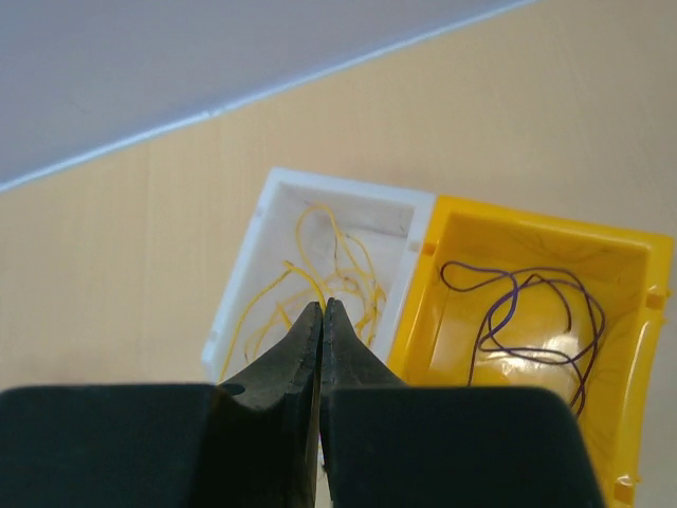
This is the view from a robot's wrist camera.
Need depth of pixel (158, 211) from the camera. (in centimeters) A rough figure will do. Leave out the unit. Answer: 43
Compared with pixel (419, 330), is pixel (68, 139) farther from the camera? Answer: Yep.
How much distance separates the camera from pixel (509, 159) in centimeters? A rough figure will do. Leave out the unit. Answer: 32
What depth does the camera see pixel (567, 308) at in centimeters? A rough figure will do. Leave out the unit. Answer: 27
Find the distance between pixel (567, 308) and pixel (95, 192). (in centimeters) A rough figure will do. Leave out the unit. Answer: 49
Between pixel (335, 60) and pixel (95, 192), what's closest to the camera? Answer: pixel (335, 60)
